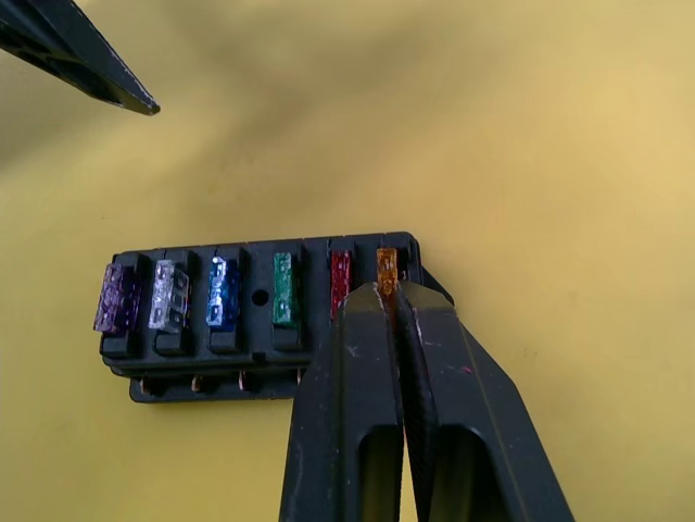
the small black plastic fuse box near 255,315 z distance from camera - 0.130 meters.
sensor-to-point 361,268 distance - 0.135 meters.
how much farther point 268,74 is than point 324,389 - 0.123 meters.
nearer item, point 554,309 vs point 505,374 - Point 505,374.
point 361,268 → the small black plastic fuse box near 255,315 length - 0.036 meters.
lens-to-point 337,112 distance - 0.176 meters.
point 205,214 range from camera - 0.168 meters.
